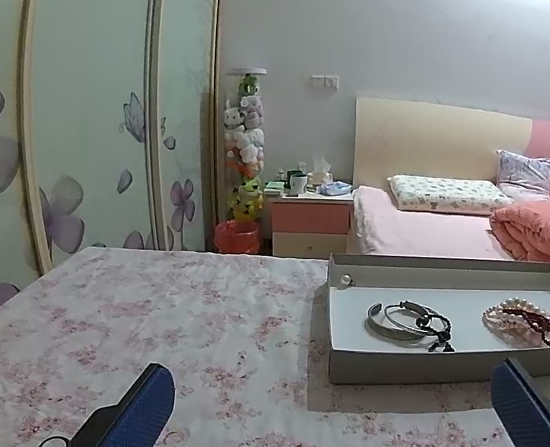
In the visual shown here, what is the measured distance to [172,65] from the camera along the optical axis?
169.5 cm

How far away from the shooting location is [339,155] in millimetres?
2347

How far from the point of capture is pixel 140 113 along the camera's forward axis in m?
1.48

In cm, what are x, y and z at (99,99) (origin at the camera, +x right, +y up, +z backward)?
(-61.4, 43.0, -117.6)

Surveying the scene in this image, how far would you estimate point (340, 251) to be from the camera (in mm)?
2149

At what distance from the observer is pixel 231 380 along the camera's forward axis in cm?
29.7

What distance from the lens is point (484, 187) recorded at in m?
1.98

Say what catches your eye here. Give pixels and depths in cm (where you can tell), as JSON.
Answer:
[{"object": "dark cord bracelet", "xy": [439, 333]}, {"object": "grey tray", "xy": [456, 370], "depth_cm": 26.8}, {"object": "nightstand", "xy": [308, 222], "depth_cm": 213.4}]

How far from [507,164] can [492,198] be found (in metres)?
0.43

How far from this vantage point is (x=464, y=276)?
17.65 inches

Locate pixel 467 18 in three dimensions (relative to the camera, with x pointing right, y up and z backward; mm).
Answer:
(1173, 1364, -1983)

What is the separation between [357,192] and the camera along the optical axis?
220.2cm

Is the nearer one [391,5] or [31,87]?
[31,87]

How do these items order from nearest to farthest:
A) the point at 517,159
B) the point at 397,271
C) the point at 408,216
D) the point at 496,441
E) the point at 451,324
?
the point at 496,441, the point at 451,324, the point at 397,271, the point at 408,216, the point at 517,159

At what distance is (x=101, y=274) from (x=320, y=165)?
1864 mm

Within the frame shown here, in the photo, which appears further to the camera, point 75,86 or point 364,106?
point 364,106

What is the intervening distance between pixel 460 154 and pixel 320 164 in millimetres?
882

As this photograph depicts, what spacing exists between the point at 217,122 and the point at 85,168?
4.307ft
